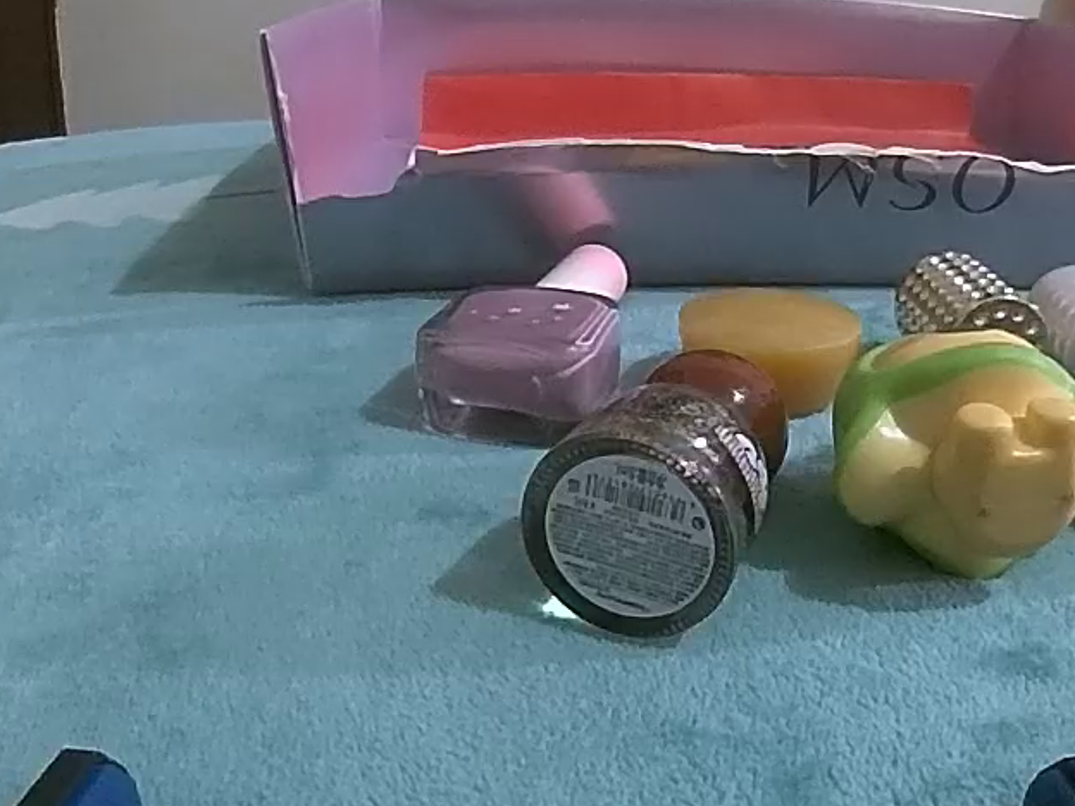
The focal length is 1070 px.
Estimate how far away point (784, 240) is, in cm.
26.7
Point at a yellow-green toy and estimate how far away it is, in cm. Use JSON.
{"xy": [982, 443], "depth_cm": 14.2}
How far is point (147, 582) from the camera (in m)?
0.156
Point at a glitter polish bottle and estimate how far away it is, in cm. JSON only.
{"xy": [646, 495], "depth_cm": 14.0}
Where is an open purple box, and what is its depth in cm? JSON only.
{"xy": [758, 228], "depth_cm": 26.3}
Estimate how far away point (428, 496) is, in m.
0.180
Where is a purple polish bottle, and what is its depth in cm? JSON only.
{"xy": [526, 357], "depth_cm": 19.5}
